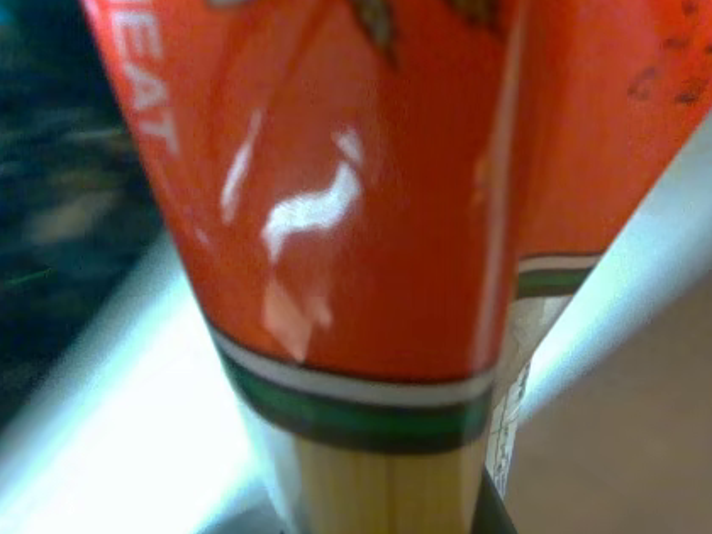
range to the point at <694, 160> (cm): 47.1
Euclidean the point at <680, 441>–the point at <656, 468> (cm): 3.3
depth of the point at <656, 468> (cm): 46.9
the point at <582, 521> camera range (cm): 49.4
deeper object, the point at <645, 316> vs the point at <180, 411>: point at <645, 316>
